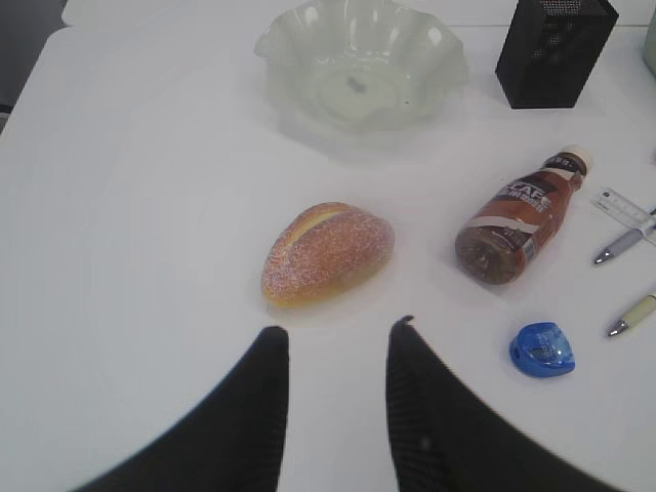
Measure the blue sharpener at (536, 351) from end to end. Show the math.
Physical span ~ 4.4 cm
Edge pixels: (510, 360), (569, 342)
Span in the image = sqrt((569 - 510)**2 + (360 - 342)**2) = 62 px
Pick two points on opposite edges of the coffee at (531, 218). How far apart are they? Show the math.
Physical span ~ 5.4 cm
Edge pixels: (501, 189), (551, 238)
Span in the image = sqrt((551 - 501)**2 + (238 - 189)**2) = 70 px
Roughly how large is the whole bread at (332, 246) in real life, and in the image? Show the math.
Physical span ~ 10.6 cm
Edge pixels: (262, 282), (385, 220)
Span in the image = sqrt((385 - 262)**2 + (282 - 220)**2) = 138 px
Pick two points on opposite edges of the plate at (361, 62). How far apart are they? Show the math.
Physical span ~ 20.3 cm
Edge pixels: (267, 71), (465, 71)
Span in the image = 465 - 267 = 198 px
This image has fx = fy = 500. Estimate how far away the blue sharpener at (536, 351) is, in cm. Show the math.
Distance = focal length * physical span / span in the image = 500 * 4.4 / 62 = 35.5 cm
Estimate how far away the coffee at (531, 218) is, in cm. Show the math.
Distance = focal length * physical span / span in the image = 500 * 5.4 / 70 = 38.6 cm
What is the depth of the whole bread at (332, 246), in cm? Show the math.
Distance = focal length * physical span / span in the image = 500 * 10.6 / 138 = 38.4 cm
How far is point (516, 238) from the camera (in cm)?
37.6
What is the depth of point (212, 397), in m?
0.09
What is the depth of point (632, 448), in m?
0.34
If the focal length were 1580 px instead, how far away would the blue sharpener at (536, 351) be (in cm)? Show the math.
Distance = focal length * physical span / span in the image = 1580 * 4.4 / 62 = 112.1 cm
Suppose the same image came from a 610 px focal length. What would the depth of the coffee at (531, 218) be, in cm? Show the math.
Distance = focal length * physical span / span in the image = 610 * 5.4 / 70 = 47.1 cm
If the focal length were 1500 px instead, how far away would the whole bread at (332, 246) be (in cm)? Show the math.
Distance = focal length * physical span / span in the image = 1500 * 10.6 / 138 = 115.2 cm
